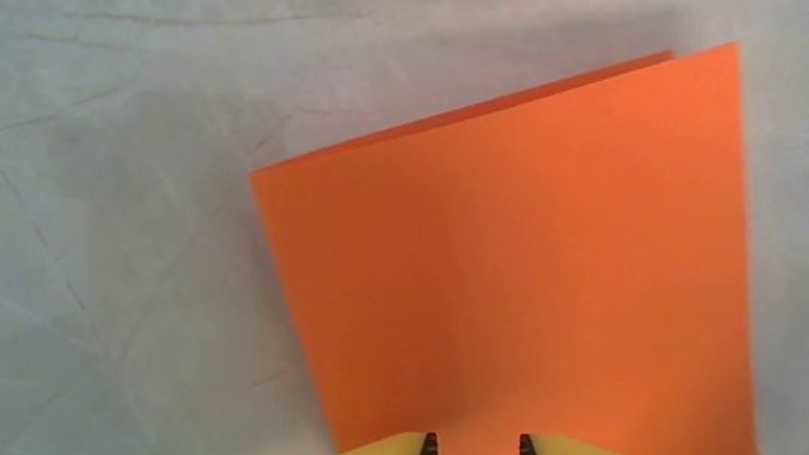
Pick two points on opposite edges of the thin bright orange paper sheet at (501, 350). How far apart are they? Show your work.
Physical size ≈ 8.0 cm
Edge pixels: (323, 403), (746, 279)
Size in pixels = √((746 − 323)² + (403 − 279)²) = 441 px
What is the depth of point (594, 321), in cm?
9.9
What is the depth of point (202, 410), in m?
0.095
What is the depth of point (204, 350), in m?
0.094
